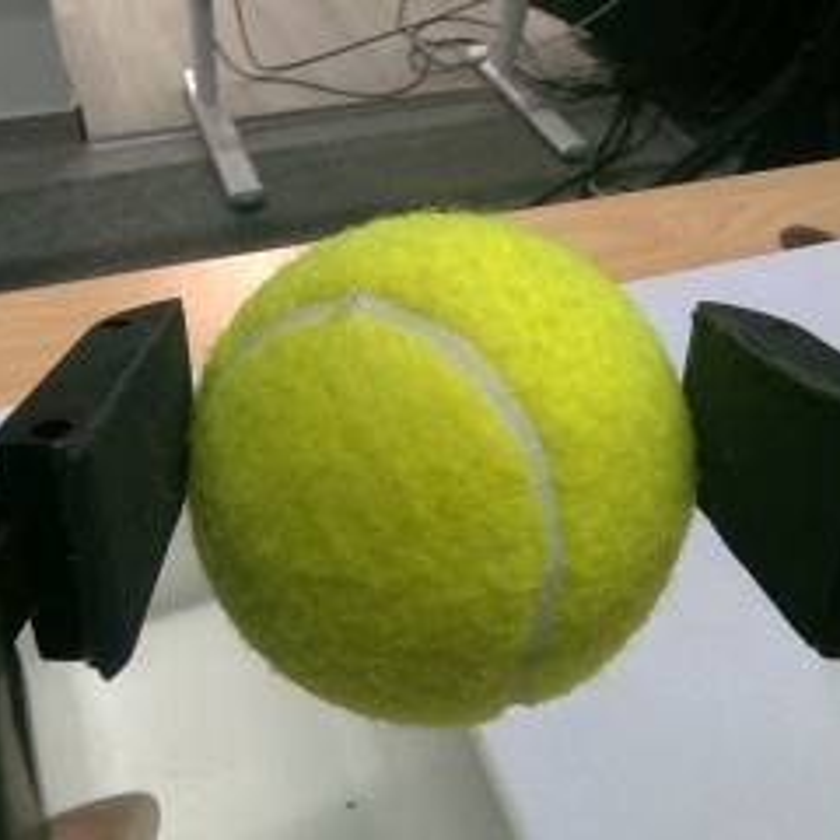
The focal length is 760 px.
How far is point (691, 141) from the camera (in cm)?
193.2
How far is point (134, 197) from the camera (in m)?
1.537
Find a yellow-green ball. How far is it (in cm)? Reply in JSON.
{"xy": [442, 463], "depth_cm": 8.3}
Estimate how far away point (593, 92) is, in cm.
207.0
